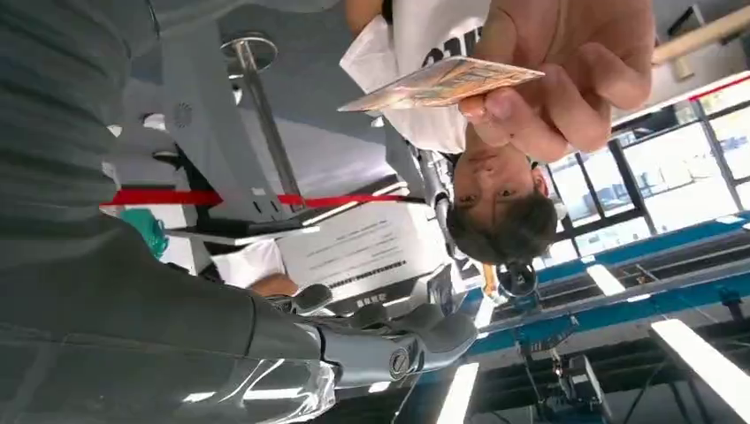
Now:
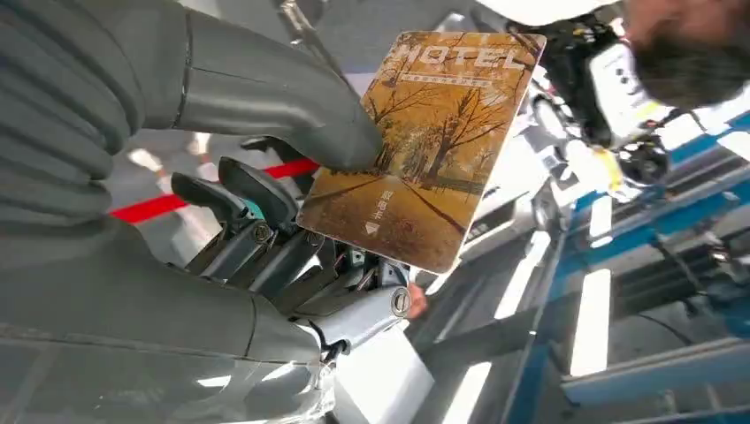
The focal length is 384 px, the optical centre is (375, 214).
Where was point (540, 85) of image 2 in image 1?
[443, 184]
